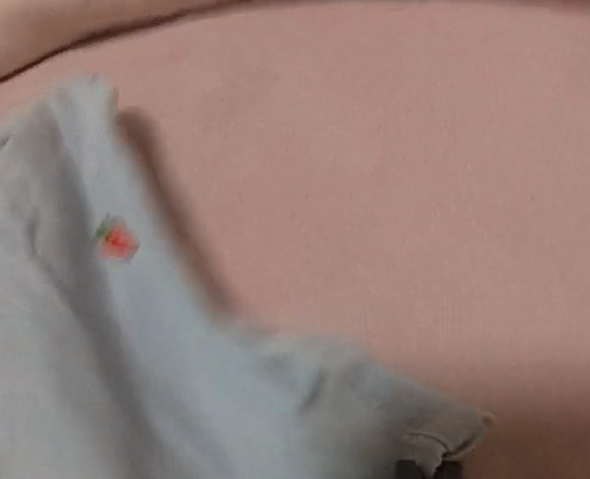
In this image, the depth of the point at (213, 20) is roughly 304mm.
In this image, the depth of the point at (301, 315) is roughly 170mm.
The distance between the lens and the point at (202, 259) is 199mm.
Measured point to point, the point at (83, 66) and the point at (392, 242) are 290mm apart.
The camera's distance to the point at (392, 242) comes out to 180mm.
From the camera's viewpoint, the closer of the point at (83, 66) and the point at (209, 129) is the point at (209, 129).
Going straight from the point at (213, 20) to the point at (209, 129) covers 101mm.
